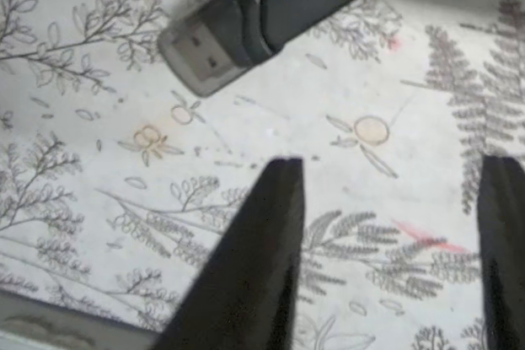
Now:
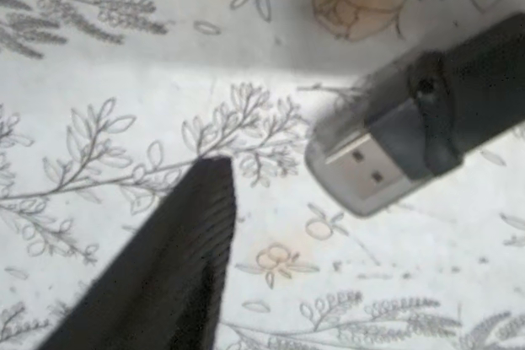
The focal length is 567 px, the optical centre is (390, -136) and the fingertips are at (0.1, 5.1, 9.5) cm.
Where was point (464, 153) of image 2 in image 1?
[279, 47]
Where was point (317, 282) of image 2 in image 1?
[182, 165]
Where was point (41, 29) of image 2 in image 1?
out of view
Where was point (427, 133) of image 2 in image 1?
[244, 23]
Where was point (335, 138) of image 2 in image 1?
[184, 28]
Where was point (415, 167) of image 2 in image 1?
[239, 55]
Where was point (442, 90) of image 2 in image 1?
out of view
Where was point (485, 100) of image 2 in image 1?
out of view
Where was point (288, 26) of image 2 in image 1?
out of view
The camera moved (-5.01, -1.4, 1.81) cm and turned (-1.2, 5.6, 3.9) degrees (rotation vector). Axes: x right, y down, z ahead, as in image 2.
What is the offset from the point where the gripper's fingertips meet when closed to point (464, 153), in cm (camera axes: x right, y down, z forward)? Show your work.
Match in image 1: (279, 47)
Lens distortion: small
Corrected for the turn = (279, 47) rotated by (1.2, -5.6, -3.9) degrees = (234, 47)
Shift in x = 234 - 464 = -230 px
Pixels from centre = 234 - 390 = -156 px
Depth = (focal length · move right - pixels from centre · move ahead) / shift = (567 · (-5.01) - (-156) · 1.81) / (-230) = (-2840.67 - (-282.36)) / (-230) = -2558.31 / (-230) = 11.1 cm
Right of the camera ≈ 1.5 cm
Down from the camera ≈ 5.3 cm
Offset = (right, down, depth) - fingertips = (1.5, 5.3, 11.1) - (0.1, 5.1, 9.5) = (1.4, 0.2, 1.6) cm
Is that point where the fingertips would close? maybe
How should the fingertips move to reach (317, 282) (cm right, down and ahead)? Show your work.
Match in image 1: (182, 165)
Lens distortion: small
Corrected for the turn = (182, 165) rotated by (1.2, -5.6, -3.9) degrees = (141, 177)
Shift in x = 141 - 317 = -176 px
Pixels from centre = 141 - 390 = -249 px
Depth = (focal length · move right - pixels from centre · move ahead) / shift = (567 · (-5.01) - (-249) · 1.81) / (-176) = (-2840.67 - (-450.69)) / (-176) = -2389.98 / (-176) = 13.6 cm
Right of the camera ≈ -1.7 cm
Down from the camera ≈ 9.4 cm
Offset = (right, down, depth) - fingertips = (-1.7, 9.4, 13.6) - (0.1, 5.1, 9.5) = (-1.8, 4.3, 4.1) cm
Is that point where the fingertips would close? no
